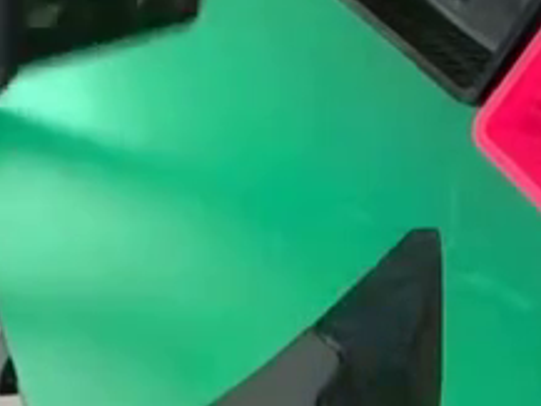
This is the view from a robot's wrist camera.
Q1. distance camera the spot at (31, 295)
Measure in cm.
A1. 62.9

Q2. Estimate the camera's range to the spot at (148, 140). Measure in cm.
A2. 54.7

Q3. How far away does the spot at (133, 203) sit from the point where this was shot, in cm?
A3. 54.8

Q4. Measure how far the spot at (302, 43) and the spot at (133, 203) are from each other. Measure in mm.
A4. 170

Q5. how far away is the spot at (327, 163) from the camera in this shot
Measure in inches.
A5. 16.5

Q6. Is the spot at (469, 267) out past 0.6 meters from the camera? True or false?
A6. false

